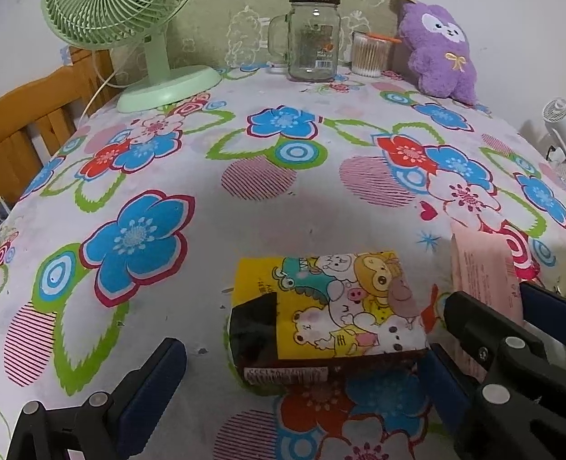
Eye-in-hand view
The estimated depth of point <226, 392> from the camera is 100 mm.
In this image, the depth of point <455, 75> is roughly 341 mm.
From the look of it, point <208, 332> is 119 mm from the camera.
